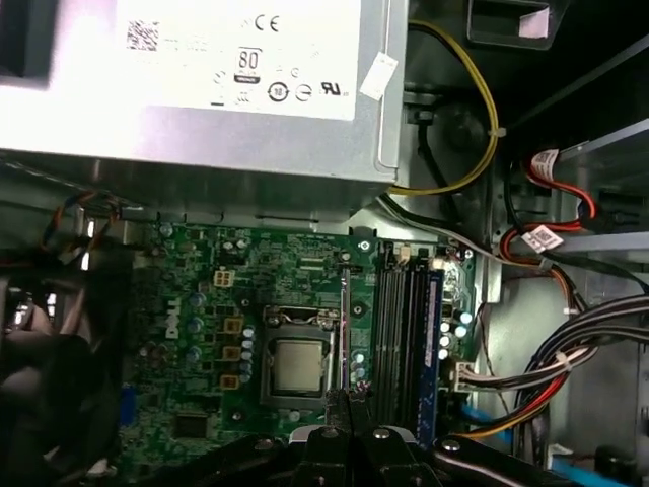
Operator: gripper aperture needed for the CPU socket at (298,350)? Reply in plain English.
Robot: The CPU socket at (298,350): about 1.8 inches.
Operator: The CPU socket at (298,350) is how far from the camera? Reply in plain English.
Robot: The depth is 10.3 inches.
